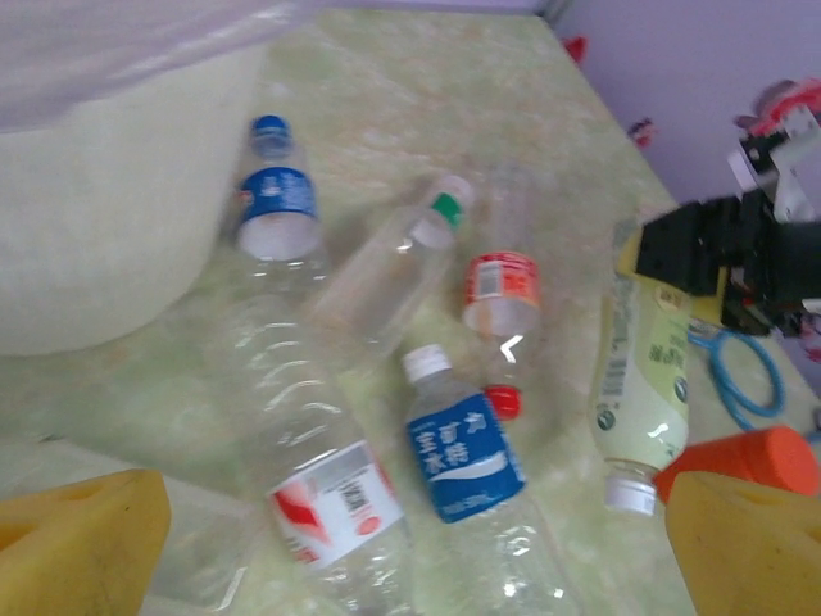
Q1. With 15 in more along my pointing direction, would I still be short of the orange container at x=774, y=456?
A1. Nope

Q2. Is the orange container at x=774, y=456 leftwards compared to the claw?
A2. Nope

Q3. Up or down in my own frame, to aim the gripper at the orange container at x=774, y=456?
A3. Down

